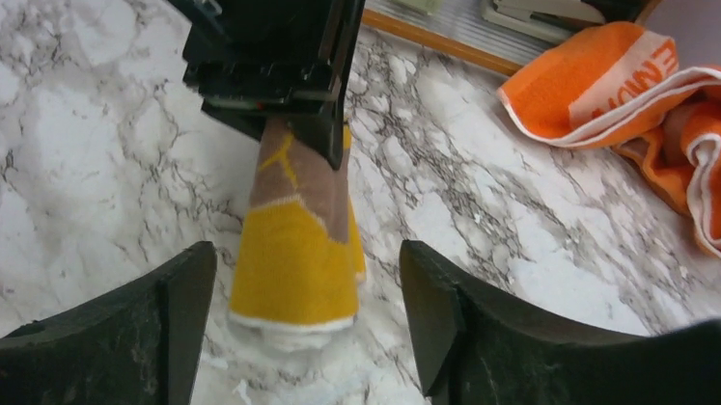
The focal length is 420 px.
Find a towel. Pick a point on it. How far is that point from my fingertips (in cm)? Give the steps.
Where the fingertips would meet: pixel (308, 249), depth ≈ 14.9 cm
Towel: pixel (299, 264), depth ≈ 22.0 cm
Forward = object depth − fingertip depth = 22.0 − 14.9 = 7.1 cm
Right of the fingertips ≈ -0.8 cm
Down from the fingertips ≈ 1.7 cm
Distance = √(forward² + right² + down²) = √(7.1² + (-0.8)² + 1.7²) = 7.3 cm
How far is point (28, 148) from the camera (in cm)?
28.5
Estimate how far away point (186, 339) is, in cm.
11.7
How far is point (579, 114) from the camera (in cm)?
39.0
